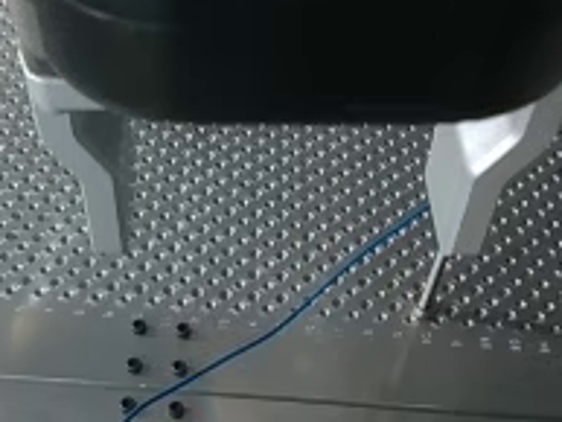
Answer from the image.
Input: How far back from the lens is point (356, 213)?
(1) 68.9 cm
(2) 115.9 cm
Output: (1)
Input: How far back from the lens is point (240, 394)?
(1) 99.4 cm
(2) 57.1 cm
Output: (2)
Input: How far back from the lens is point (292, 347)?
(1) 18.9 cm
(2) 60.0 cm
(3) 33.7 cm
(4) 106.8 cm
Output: (2)
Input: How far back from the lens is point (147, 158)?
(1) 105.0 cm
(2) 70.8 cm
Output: (2)
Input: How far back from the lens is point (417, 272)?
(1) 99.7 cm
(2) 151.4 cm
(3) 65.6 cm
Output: (3)
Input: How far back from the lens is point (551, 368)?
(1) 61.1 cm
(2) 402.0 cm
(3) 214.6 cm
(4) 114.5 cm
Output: (1)
